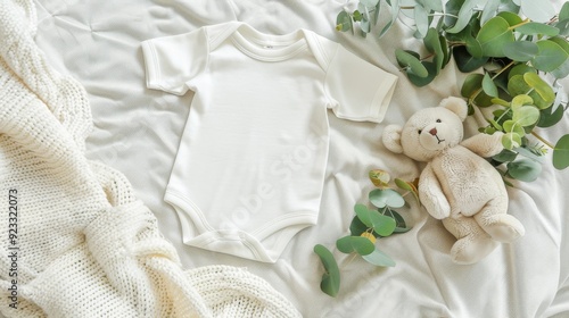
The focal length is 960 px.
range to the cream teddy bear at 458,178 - 1.28 m
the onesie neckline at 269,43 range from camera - 1.39 m
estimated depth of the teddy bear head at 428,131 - 1.28 m
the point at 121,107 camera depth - 1.36 m
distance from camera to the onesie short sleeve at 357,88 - 1.37 m
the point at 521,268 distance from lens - 1.30 m
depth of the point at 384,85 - 1.36 m
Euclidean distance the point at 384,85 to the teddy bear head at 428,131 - 0.12 m
